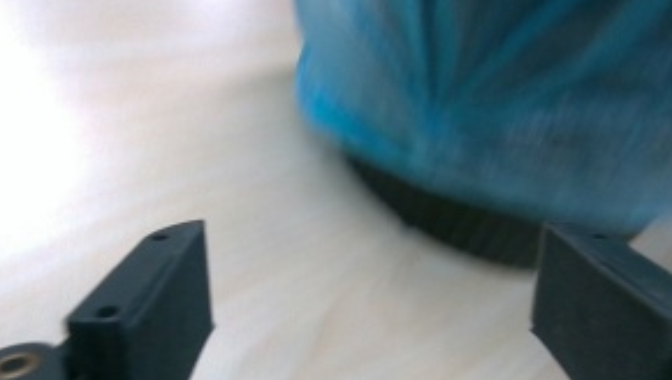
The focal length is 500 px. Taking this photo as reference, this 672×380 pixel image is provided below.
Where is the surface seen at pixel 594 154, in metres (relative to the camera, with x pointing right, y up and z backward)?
(0.102, 0.014, -0.200)

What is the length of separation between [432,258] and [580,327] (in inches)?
6.73

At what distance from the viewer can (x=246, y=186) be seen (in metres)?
0.262

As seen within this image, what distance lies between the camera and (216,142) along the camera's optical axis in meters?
0.280

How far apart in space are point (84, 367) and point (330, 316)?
0.160m

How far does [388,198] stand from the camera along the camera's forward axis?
0.270 metres

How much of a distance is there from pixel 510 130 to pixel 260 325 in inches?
5.11

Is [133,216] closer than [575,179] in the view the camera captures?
No

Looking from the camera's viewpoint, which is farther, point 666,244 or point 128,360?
point 666,244

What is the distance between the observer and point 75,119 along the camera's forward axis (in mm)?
269

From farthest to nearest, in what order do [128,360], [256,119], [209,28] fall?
1. [209,28]
2. [256,119]
3. [128,360]

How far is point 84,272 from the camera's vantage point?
207 mm

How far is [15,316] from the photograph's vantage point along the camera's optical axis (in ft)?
0.616

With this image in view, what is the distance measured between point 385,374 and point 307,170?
0.396 feet

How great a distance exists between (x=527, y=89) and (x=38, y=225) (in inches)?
8.33

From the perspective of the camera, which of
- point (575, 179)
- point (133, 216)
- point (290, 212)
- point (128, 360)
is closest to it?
point (128, 360)

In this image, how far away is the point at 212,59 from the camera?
0.336 meters

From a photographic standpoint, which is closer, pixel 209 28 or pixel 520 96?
pixel 520 96

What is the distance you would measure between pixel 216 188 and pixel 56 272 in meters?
0.083

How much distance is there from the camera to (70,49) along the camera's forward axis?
310 mm

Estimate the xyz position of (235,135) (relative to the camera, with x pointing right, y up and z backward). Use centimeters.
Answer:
(-5.7, 3.1, -28.8)

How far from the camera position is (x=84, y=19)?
337mm

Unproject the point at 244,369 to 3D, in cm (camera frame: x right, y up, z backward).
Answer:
(-3.6, -7.0, -19.3)
